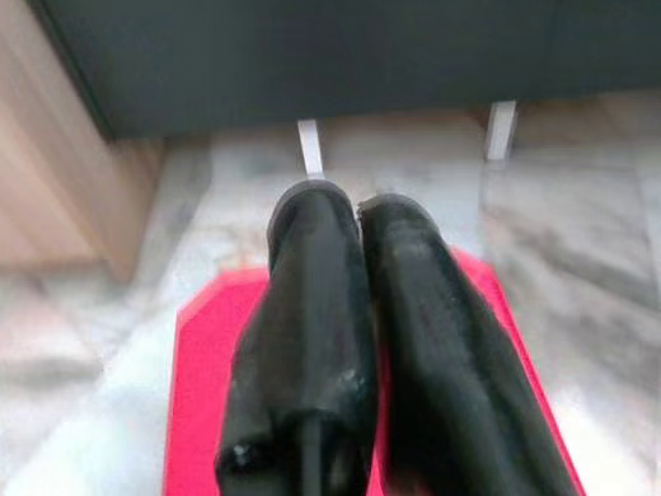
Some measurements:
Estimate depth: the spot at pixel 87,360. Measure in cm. It's 92.8 centimeters away.
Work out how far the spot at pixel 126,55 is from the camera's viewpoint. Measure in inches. Around 32.4 inches.
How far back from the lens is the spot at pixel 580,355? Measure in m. That's 0.847 meters.
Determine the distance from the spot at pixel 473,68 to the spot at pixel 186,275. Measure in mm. approx 664 millimeters
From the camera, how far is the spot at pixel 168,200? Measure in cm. Maybe 116.5 centimeters.
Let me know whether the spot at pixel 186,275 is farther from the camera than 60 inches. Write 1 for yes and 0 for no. 0
